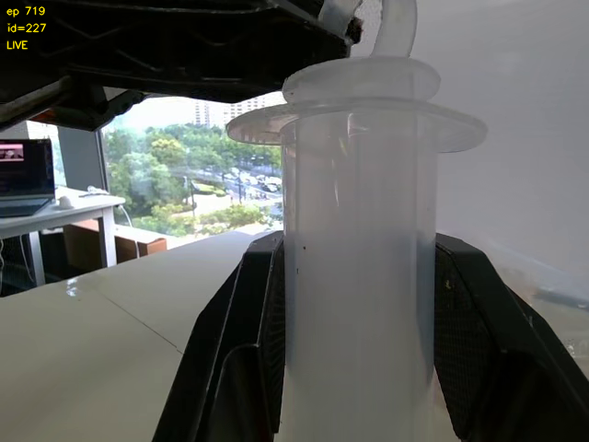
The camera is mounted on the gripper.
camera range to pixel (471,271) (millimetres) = 71
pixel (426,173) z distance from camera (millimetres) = 77
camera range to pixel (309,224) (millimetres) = 81
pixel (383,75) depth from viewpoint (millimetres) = 74
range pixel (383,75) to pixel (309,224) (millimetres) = 34
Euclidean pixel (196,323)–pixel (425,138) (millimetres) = 59
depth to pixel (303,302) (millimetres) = 83
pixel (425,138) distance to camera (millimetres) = 77
